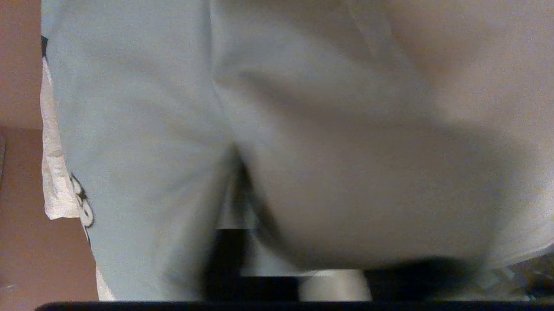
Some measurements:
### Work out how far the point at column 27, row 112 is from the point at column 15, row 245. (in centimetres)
111.2 centimetres

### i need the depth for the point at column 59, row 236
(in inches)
85.4 inches

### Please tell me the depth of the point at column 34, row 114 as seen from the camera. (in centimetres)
237.8 centimetres

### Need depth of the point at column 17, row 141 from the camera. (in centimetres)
243.2 centimetres

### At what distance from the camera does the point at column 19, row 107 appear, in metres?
2.299 metres

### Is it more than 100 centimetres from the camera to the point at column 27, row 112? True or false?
true

